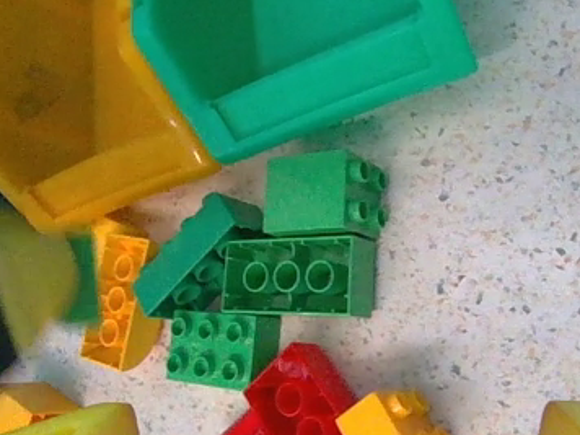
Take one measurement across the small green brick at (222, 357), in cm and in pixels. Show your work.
Real size ~ 3.1 cm
Opposite edges: (219, 386), (227, 313)
Apparent size = sqrt((227 - 219)**2 + (386 - 313)**2) = 73 px
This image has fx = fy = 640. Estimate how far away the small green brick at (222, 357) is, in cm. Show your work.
Depth = focal length * real size / apparent size = 640 * 3.1 / 73 = 27.2 cm
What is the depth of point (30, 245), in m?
0.169
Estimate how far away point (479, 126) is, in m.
0.258
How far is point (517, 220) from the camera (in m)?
0.242
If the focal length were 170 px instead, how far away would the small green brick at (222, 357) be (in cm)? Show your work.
Depth = focal length * real size / apparent size = 170 * 3.1 / 73 = 7.2 cm
